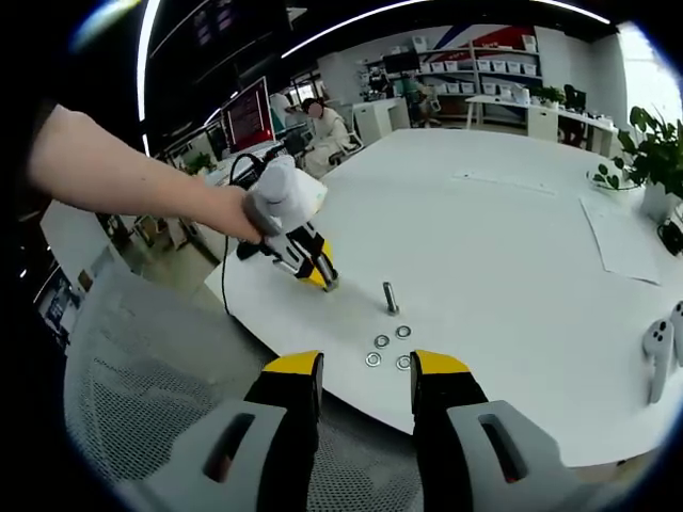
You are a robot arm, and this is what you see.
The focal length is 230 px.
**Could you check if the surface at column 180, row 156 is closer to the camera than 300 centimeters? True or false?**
false

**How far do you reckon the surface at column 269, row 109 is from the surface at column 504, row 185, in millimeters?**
721 millimeters

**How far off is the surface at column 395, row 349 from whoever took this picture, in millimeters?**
261 millimeters

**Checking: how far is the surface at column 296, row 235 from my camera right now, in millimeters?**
322 millimeters

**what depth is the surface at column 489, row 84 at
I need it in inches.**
128.9 inches

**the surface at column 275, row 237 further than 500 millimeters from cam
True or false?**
false

